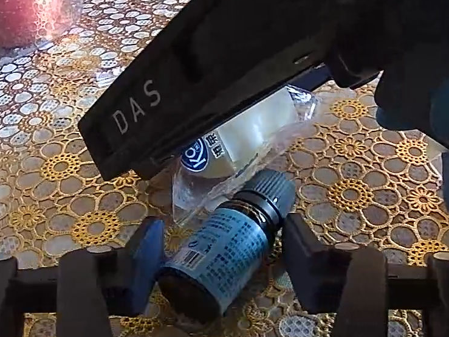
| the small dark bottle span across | 2 cm |
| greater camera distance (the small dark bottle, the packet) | The packet |
